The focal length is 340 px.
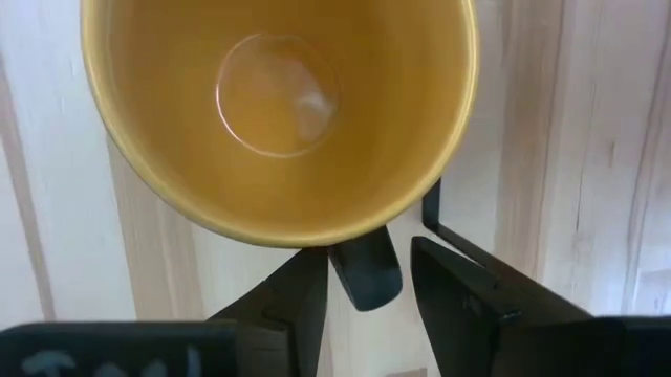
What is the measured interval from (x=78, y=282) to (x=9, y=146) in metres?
0.075

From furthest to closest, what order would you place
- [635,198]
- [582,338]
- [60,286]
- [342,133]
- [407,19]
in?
[635,198]
[60,286]
[342,133]
[407,19]
[582,338]

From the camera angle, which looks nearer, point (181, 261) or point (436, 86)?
point (436, 86)

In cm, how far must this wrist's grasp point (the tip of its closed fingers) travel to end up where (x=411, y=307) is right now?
12.7

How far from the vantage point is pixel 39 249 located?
0.173 meters

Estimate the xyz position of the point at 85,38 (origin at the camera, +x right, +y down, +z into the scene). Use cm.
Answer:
(-5.4, -3.3, 7.2)

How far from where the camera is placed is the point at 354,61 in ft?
0.467

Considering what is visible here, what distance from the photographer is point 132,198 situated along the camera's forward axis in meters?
0.176

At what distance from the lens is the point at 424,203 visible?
0.670 ft

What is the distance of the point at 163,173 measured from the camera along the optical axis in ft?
0.264

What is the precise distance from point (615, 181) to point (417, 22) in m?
0.213

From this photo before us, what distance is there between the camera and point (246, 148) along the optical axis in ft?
0.531

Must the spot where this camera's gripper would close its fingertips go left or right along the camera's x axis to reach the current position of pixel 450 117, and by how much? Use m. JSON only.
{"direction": "right", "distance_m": 0.020}

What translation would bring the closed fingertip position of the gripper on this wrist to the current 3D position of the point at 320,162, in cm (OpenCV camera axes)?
(-1.8, -3.0, 3.8)

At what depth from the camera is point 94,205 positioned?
0.173 m

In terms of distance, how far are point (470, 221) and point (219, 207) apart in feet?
0.562

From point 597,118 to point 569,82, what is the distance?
0.107 feet

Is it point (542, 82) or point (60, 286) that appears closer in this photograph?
point (60, 286)

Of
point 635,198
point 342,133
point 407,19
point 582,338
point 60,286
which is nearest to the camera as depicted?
point 582,338

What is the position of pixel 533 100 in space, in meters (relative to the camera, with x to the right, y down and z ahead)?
(0.119, -0.055, 0.204)

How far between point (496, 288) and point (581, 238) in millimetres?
211

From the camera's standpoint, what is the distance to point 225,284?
0.194 m

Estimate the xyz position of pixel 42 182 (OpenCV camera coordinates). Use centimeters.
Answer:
(-14.6, -0.4, 16.7)

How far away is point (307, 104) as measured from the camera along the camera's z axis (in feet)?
0.556

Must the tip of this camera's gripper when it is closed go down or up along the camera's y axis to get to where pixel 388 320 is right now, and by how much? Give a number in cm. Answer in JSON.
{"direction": "down", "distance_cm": 6.5}

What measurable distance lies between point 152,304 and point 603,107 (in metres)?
0.298
